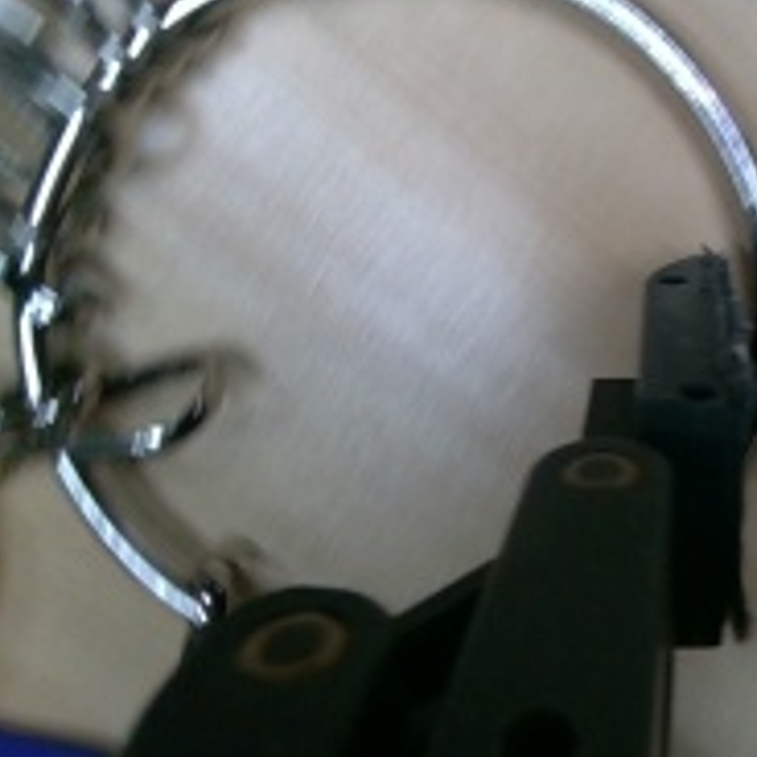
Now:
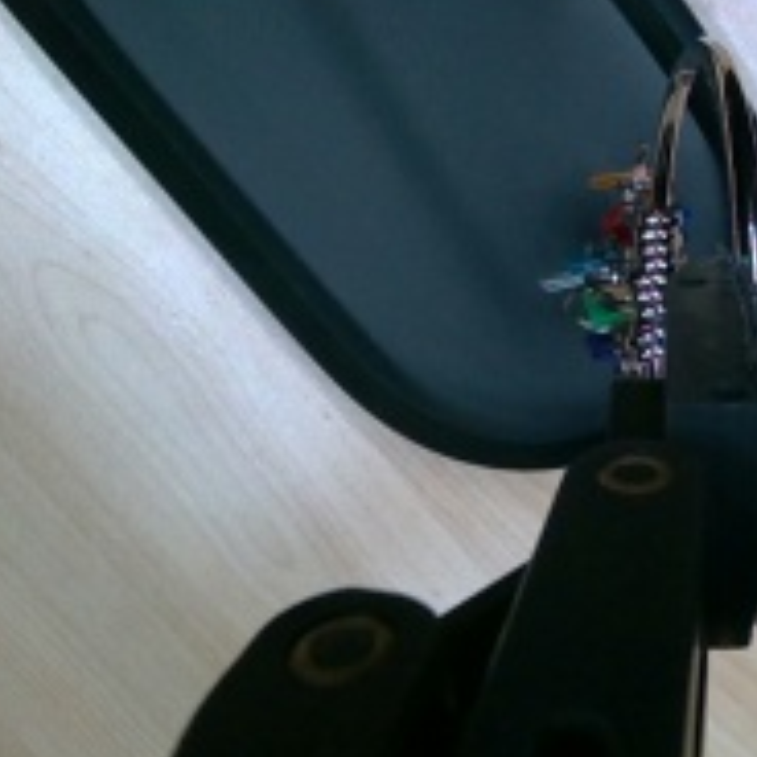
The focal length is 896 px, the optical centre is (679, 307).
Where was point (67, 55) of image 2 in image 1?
out of view
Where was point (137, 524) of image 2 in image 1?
out of view
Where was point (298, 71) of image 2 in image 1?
out of view
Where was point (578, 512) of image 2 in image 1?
on the gripper
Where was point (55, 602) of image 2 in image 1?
out of view
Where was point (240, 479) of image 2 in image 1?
out of view
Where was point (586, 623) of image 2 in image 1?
on the gripper
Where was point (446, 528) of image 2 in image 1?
out of view
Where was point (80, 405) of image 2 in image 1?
out of view
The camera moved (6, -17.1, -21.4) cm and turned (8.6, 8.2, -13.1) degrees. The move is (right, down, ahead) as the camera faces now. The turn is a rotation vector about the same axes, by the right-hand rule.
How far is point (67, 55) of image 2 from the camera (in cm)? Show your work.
Same point in image 1: out of view, so can't triangulate
Depth by eye ≈ 27.3 cm
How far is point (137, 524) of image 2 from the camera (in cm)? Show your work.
Same point in image 1: out of view, so can't triangulate
Depth by eye ≈ 29.3 cm
